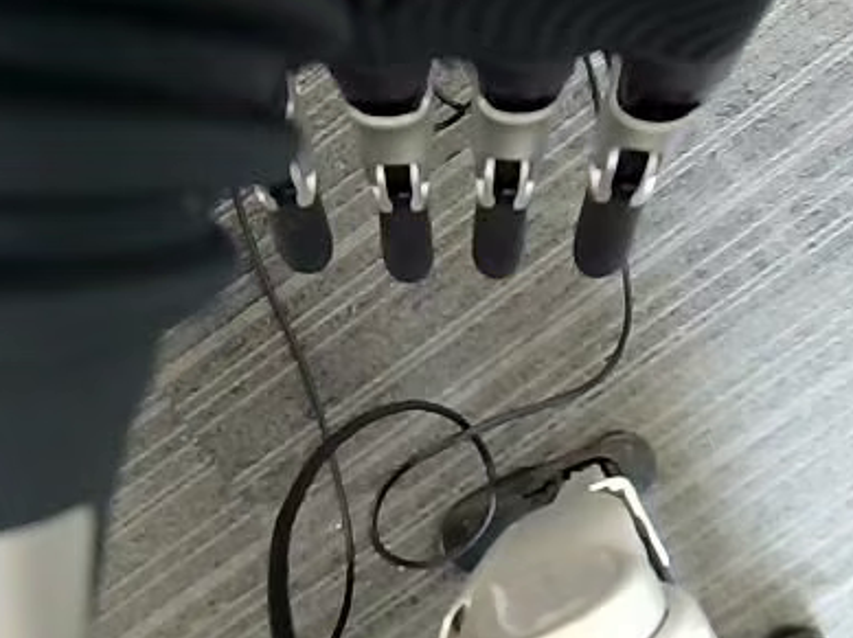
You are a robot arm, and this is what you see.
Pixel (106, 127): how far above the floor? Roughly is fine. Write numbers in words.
fifty-two centimetres
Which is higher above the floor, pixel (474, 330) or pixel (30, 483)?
pixel (30, 483)
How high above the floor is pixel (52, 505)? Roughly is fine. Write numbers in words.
fifty centimetres
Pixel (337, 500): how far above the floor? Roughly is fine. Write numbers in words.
zero centimetres
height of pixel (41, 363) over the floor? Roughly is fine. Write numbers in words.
fifty-one centimetres
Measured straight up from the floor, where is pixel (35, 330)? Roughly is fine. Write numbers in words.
fifty-one centimetres
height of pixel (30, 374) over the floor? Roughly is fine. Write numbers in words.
fifty-one centimetres
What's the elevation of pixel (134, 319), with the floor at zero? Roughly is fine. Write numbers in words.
fifty-one centimetres
